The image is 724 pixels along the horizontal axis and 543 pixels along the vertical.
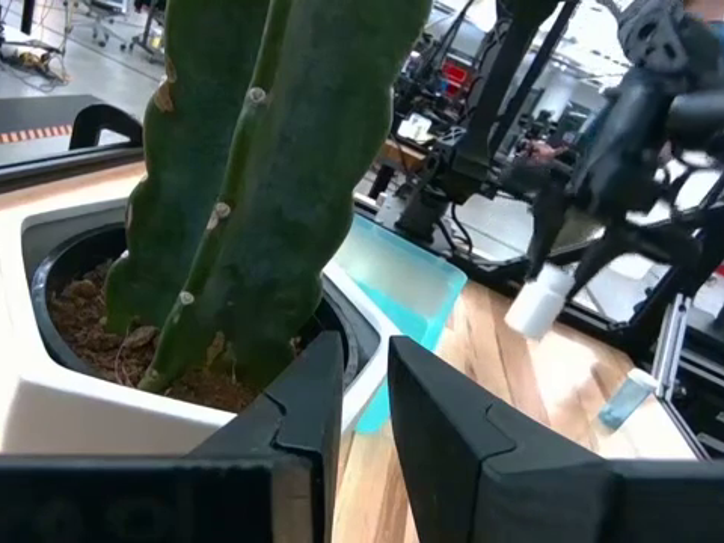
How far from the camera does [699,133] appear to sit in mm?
426

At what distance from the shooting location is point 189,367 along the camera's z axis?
6.13 inches

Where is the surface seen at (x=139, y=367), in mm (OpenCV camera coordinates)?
(-72, 31, 152)

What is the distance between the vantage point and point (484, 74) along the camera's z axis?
0.68m

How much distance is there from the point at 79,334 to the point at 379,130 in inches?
4.57

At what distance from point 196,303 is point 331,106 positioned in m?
0.07

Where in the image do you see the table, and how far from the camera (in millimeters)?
(503, 355), 581 millimeters

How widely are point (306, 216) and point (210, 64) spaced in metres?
0.05

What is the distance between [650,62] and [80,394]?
0.53 m

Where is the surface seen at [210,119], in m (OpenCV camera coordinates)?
(-0.044, -0.044, 0.138)

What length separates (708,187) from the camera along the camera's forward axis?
68.0 cm

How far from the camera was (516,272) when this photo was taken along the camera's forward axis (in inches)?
30.33

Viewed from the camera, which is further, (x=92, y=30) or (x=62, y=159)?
(x=92, y=30)

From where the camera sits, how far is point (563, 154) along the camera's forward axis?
0.50m

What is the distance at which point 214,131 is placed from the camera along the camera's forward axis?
0.14 meters

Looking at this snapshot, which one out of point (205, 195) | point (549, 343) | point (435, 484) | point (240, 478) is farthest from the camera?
point (549, 343)

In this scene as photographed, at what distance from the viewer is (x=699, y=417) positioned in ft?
2.45

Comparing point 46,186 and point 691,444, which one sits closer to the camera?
point 46,186
